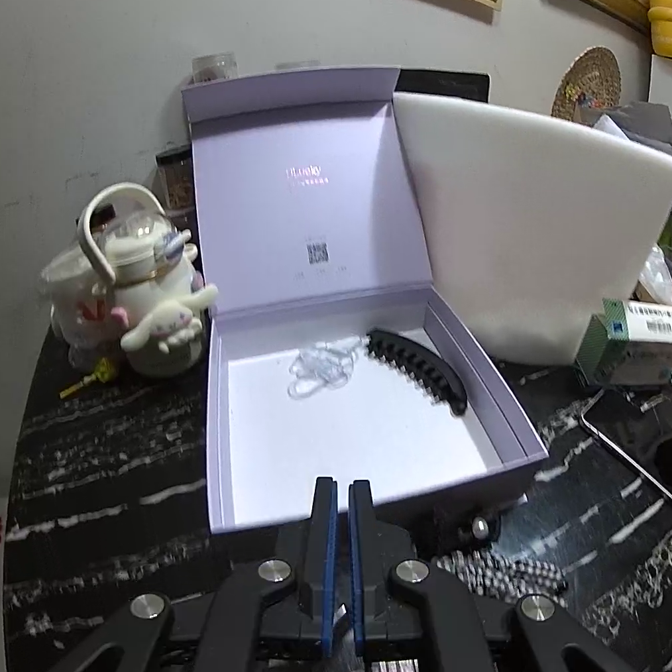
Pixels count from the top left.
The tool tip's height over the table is 15.2 centimetres.
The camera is 26.8 centimetres above the table.
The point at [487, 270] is 8.9 centimetres above the table.
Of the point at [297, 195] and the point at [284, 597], the point at [297, 195] is lower.
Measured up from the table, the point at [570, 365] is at 0.0 centimetres.
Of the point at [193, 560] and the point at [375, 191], the point at [375, 191] is higher.
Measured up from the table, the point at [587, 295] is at 8.9 centimetres.
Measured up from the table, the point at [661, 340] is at 7.2 centimetres.
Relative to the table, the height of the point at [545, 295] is 7.9 centimetres.
